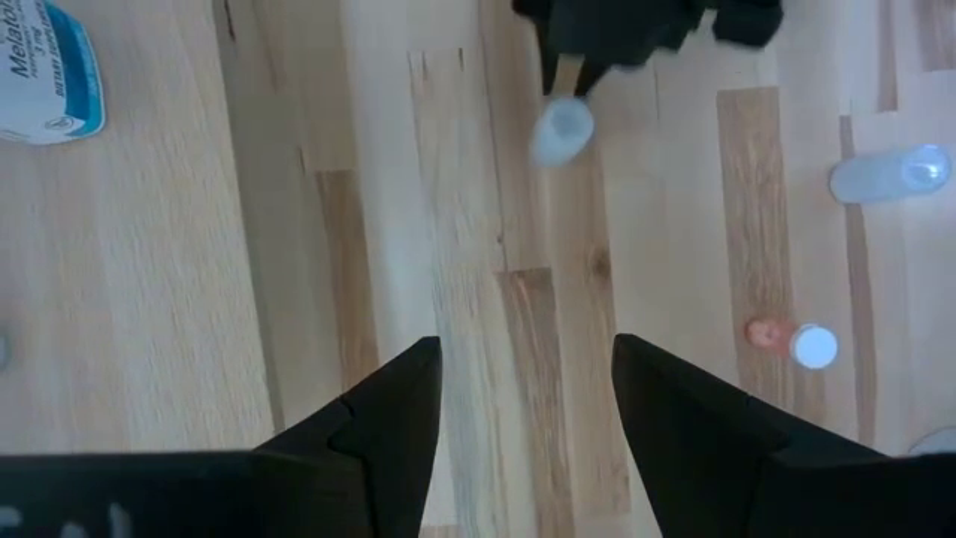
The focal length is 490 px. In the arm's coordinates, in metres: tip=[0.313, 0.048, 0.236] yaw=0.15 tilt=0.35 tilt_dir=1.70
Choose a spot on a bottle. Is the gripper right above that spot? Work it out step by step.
Bottle: at (888, 177)
Spot straight below the gripper: (495, 300)
Error right in the picture ≈ 0.250 m
Error up in the picture ≈ 0.081 m
Picture right, in the arm's axes = (cos(yaw), sin(yaw)) = (cos(0.15), sin(0.15)) = (0.989, 0.149)
Picture up, in the arm's axes = (-sin(yaw), cos(yaw)) = (-0.149, 0.989)
Move = error right × picture right + error up × picture up = 0.250 × (0.989, 0.149) + 0.081 × (-0.149, 0.989) = (0.235, 0.117) m
New position = tip + move = (0.313, 0.048) + (0.235, 0.117) = (0.548, 0.165) m
Length of the move = √(0.235² + 0.117²) = 0.263 m
Lined up (within 0.02 m)? 0.263 ≥ 0.02, so no
